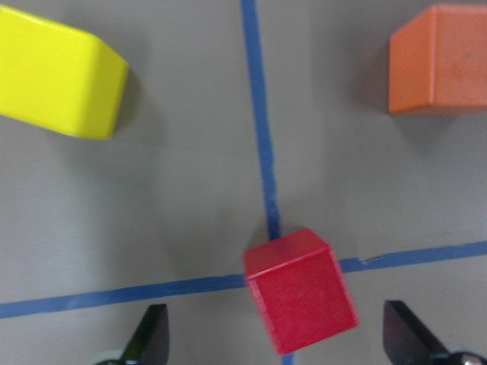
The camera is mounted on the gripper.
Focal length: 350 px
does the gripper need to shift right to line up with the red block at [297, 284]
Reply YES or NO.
YES
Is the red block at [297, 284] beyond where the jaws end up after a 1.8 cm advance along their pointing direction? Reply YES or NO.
YES
